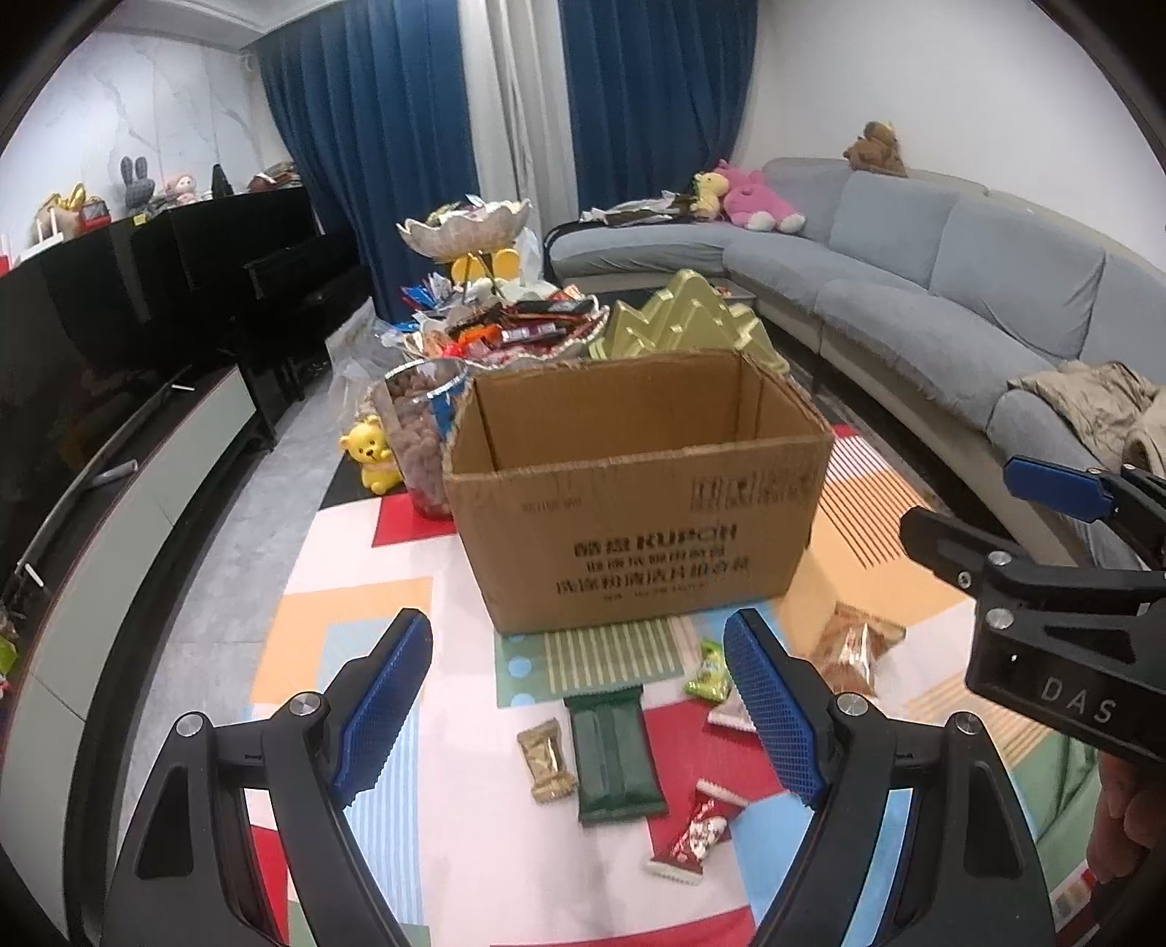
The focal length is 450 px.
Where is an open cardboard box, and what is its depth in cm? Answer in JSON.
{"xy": [642, 503], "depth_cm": 24.6}
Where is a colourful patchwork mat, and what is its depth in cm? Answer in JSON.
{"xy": [343, 642], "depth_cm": 33.2}
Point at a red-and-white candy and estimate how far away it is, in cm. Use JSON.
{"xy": [689, 846], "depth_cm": 18.2}
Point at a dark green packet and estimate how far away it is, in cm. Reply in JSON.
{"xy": [613, 755], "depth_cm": 24.1}
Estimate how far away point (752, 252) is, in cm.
146.1
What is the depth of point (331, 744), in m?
0.064
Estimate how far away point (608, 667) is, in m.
0.299
